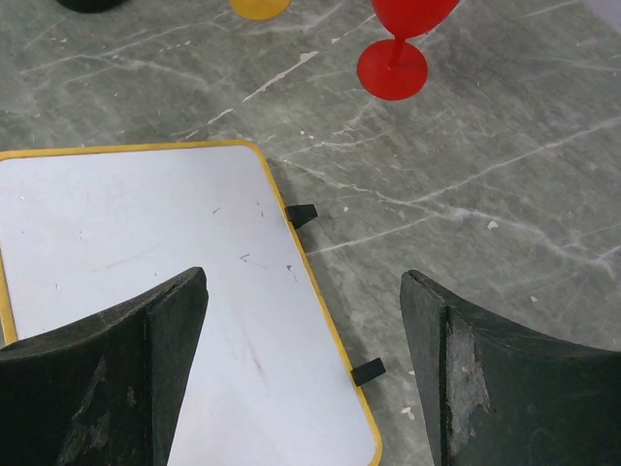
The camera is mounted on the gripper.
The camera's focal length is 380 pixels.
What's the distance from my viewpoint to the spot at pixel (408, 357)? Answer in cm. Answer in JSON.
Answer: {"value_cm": 34}
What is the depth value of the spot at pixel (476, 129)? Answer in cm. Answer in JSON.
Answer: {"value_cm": 39}
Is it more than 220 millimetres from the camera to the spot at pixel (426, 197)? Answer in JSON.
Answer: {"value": true}
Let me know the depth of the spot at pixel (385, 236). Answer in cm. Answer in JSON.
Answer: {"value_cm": 36}
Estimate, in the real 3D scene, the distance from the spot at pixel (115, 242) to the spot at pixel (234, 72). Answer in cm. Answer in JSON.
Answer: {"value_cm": 24}
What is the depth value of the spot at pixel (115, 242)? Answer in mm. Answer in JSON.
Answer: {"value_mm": 265}
